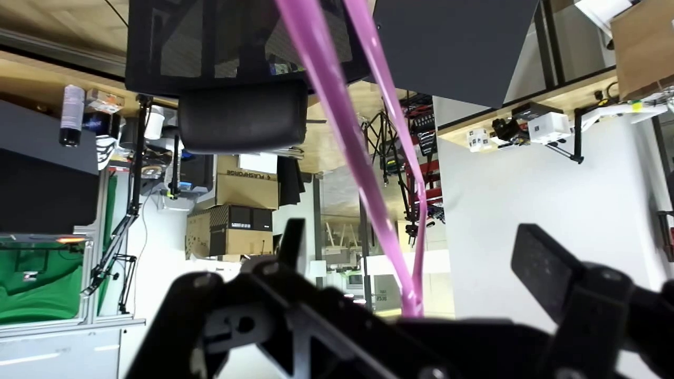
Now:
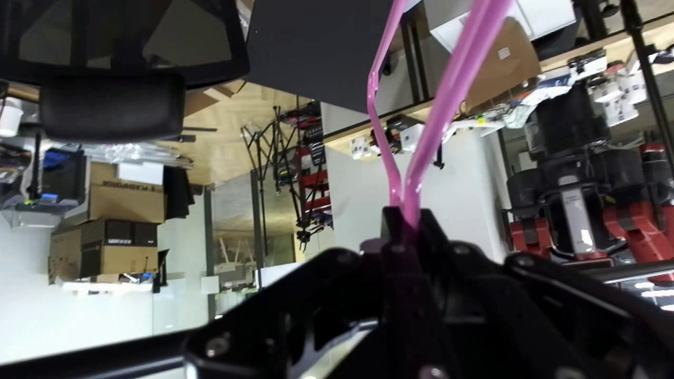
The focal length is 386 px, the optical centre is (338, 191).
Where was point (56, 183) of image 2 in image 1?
[190, 172]
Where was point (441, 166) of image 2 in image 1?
[580, 160]
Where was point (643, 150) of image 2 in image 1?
out of view
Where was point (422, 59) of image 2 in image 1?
[555, 35]
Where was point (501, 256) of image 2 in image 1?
[657, 268]
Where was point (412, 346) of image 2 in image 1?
on the gripper
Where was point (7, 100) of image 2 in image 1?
[152, 107]
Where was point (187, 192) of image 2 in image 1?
[298, 180]
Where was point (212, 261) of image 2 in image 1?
[320, 245]
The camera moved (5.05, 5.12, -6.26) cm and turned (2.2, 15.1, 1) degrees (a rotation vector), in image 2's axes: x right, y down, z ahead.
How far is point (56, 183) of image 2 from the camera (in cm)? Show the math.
In image 1: (190, 172)
Lens distortion: small
Corrected for the turn = (190, 172) rotated by (-2.2, -15.1, -1) degrees = (57, 189)
Shift in y = 189 - 183 = 6 px, too small to triangulate
Depth by eye ≈ 315.6 cm
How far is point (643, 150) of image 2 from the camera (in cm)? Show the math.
In image 1: out of view, so can't triangulate
Depth by eye ≈ 212.0 cm
